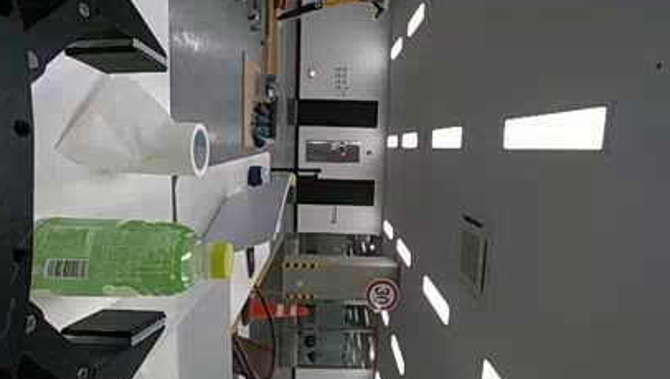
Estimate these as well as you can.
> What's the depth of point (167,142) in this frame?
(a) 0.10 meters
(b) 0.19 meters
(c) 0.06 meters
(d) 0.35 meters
(d)
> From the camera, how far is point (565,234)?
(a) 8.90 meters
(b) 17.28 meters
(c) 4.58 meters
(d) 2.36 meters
(d)
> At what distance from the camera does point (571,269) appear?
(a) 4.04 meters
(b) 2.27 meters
(b)
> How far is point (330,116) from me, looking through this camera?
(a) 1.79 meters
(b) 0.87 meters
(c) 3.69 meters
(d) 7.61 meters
(d)
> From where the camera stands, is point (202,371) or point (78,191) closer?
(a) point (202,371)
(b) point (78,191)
(b)
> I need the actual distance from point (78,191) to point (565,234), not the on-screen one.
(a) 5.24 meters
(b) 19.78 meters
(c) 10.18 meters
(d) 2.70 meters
(d)
